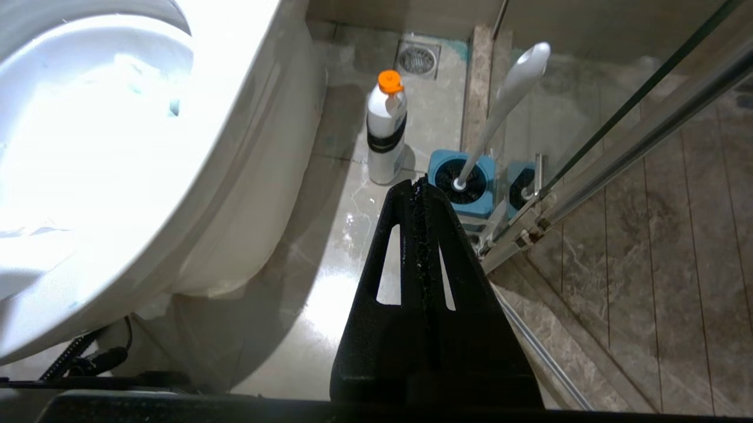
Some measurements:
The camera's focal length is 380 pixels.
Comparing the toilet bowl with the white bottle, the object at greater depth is the white bottle.
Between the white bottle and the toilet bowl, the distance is 32.9 centimeters.
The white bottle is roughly 6.4 centimeters across.
